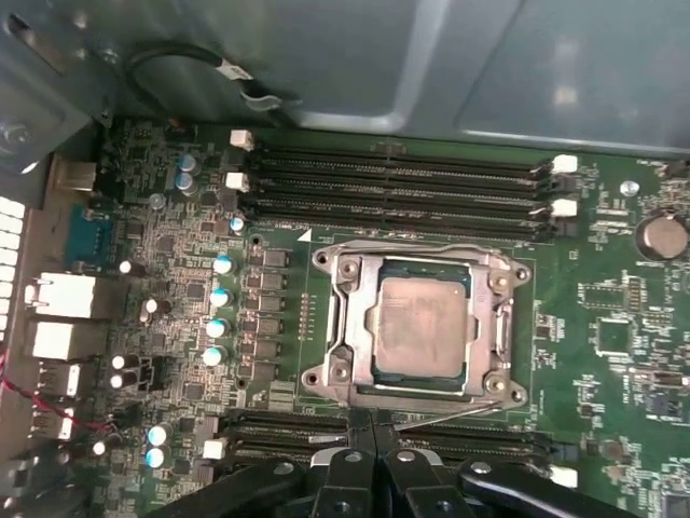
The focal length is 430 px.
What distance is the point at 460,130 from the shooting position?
0.202 metres

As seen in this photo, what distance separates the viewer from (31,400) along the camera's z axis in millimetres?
176

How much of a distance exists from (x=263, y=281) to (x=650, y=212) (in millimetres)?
188

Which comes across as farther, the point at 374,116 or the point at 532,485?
the point at 374,116

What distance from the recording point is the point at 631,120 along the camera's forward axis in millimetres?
180

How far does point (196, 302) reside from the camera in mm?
199

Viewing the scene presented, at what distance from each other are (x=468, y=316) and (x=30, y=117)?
18.3 cm

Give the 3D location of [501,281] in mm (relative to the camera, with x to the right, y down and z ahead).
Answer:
(73, 8, 196)

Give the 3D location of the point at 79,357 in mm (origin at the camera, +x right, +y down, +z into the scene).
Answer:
(-112, 40, 181)

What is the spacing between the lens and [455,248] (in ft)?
0.663

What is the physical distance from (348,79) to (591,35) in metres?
0.086

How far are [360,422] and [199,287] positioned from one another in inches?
3.94

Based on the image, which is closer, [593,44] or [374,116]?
[593,44]

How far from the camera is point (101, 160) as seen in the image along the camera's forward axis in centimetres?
20.1

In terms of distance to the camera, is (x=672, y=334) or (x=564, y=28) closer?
(x=564, y=28)

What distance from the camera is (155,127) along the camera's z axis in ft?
0.688

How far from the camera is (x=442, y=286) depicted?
0.631 ft
